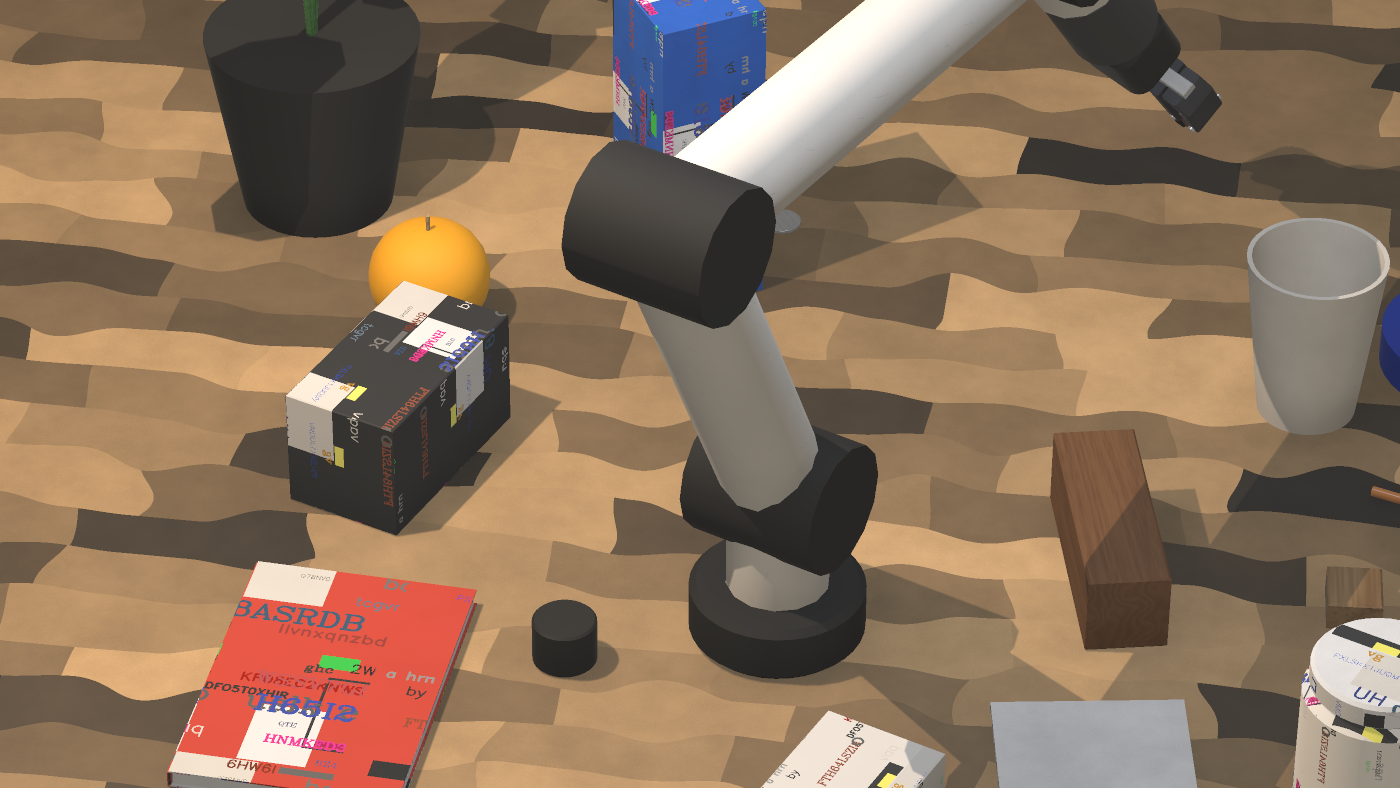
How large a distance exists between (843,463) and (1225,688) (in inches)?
10.08

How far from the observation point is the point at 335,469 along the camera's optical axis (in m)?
3.231

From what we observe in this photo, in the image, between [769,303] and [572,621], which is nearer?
[572,621]

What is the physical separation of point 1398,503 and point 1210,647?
17.8 cm

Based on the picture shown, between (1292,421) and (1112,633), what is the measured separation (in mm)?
236

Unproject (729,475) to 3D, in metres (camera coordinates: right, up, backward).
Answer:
(0.016, -0.045, -3.051)

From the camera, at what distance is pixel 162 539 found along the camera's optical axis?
3.233m

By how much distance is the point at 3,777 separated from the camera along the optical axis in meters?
3.063

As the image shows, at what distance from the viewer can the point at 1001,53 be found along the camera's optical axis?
11.974 feet

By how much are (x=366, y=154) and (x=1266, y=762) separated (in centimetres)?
72.3

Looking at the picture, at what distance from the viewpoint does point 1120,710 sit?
3.106 meters

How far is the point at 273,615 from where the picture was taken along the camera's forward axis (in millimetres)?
3160

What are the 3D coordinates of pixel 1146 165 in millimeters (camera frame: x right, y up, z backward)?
(283, 145, -3546)

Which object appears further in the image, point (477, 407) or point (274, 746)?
point (477, 407)

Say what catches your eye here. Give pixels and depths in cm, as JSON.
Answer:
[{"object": "cylinder", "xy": [564, 638], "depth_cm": 311.7}, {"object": "cup", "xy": [1313, 320], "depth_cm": 325.6}]

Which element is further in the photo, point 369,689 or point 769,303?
point 769,303

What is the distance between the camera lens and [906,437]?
3315 millimetres

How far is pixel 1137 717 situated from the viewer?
3101 mm
